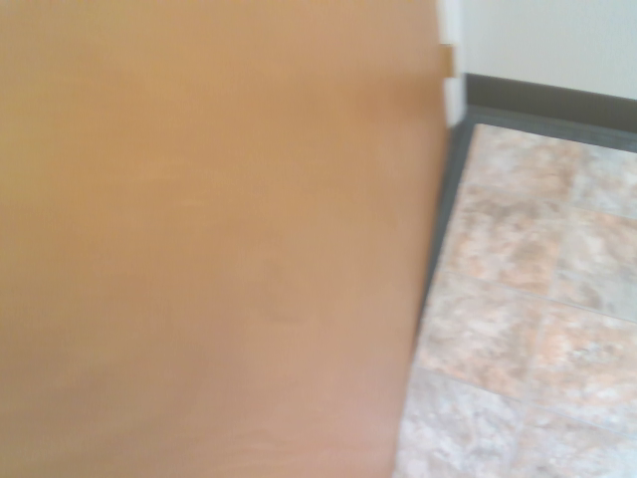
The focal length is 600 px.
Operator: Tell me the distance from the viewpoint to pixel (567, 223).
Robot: 1130 mm
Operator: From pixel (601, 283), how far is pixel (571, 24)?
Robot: 454 mm
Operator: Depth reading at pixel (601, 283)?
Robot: 1081 mm
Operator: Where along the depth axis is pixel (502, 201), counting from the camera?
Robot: 1172 mm
